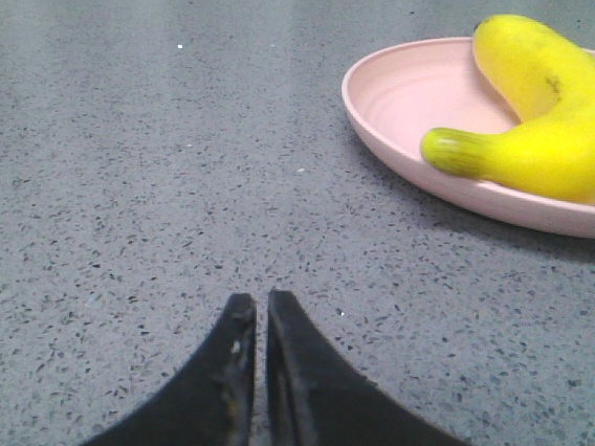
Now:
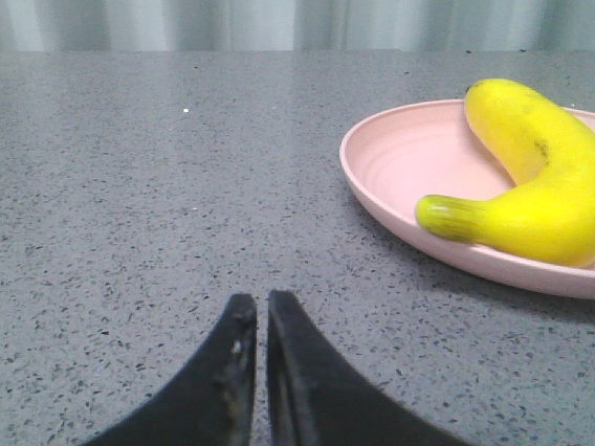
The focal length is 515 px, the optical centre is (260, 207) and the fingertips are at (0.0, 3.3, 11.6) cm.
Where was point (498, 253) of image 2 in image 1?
[504, 190]
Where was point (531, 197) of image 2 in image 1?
[542, 131]
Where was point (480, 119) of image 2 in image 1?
[488, 57]
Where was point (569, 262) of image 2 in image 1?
[578, 198]
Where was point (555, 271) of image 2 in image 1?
[563, 208]
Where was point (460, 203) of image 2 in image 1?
[468, 136]
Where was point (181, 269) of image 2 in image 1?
[175, 205]
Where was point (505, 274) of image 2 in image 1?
[510, 212]
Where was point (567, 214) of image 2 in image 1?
[580, 149]
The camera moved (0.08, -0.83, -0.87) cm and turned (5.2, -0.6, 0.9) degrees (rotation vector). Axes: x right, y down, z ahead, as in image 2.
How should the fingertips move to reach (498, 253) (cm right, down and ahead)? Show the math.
In image 1: (504, 190)
Lens distortion: small
Without the rotation = (504, 190) rotated by (-5.2, 0.6, -0.9) degrees = (511, 233)
Shift in y = 233 - 253 = -20 px
Pixels from centre = 233 - 207 = 26 px
Depth = (focal length × move down - pixels from centre × move ahead) / shift = (515 × (-0.83) - 26 × (-0.87)) / (-20) = (-427.45 - (-22.62)) / (-20) = -404.83 / (-20) = 20.2 cm
Right of the camera = (x - centre x) × depth / focal length = (498 - 260) × 20.2 / 515 = 9.3 cm
Down from the camera = (y - centre y) × depth / focal length = (253 - 207) × 20.2 / 515 = 1.8 cm
From the fingertips = (right, down, depth) - fingertips = (9.3, 1.8, 20.2) - (0.0, 3.3, 11.6) = (9.3, -1.5, 8.6) cm
Would closing now pinch that exact spot? no
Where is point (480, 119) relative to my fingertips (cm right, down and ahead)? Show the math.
In image 1: (488, 57)
Lens distortion: small
Without the rotation = (488, 57) rotated by (-5.2, 0.6, -0.9) degrees = (487, 102)
Shift in y = 102 - 119 = -17 px
Pixels from centre = 102 - 207 = -105 px
Depth = (focal length × move down - pixels from centre × move ahead) / shift = (515 × (-0.83) - (-105) × (-0.87)) / (-17) = (-427.45 - 91.35) / (-17) = -518.8 / (-17) = 30.5 cm
Right of the camera ≈ 12.9 cm
Down from the camera ≈ -5.1 cm
From the fingertips = (right, down, depth) - fingertips = (12.9, -5.1, 30.5) - (0.0, 3.3, 11.6) = (12.9, -8.4, 18.9) cm
Would closing now pinch that exact spot? no
